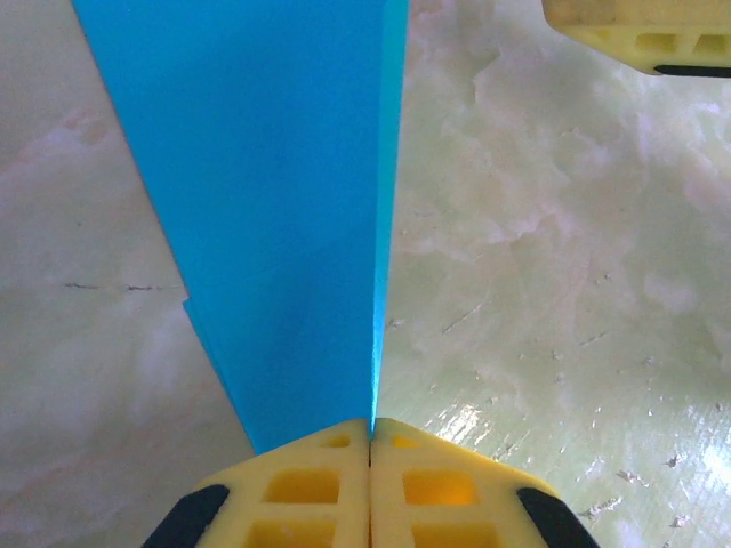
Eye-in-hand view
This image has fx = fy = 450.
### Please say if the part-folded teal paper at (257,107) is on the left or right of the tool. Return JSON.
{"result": "left"}

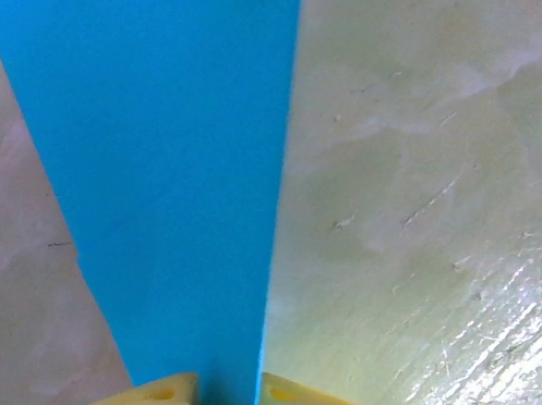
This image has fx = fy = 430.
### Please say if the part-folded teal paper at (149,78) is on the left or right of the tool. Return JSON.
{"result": "left"}

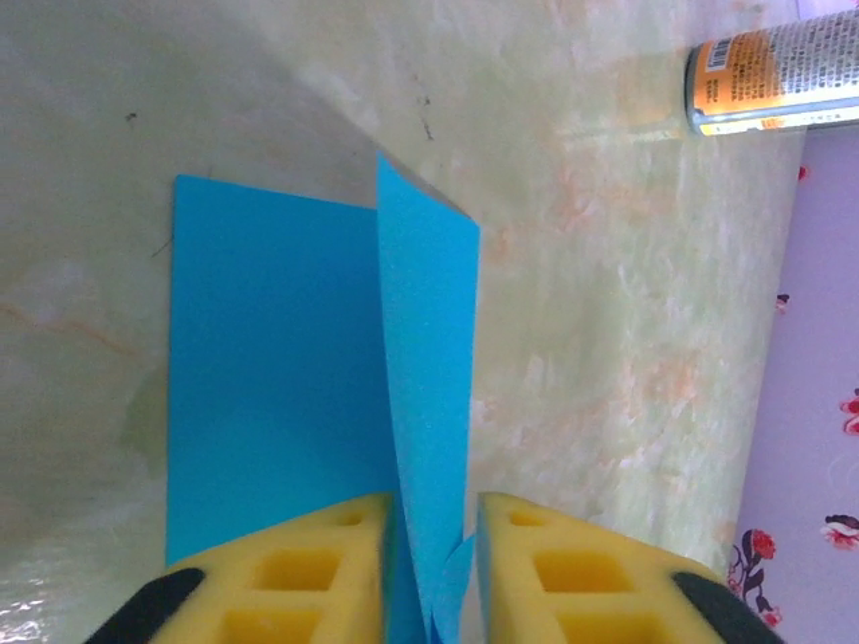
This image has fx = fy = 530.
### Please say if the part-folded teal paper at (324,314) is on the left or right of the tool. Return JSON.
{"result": "left"}

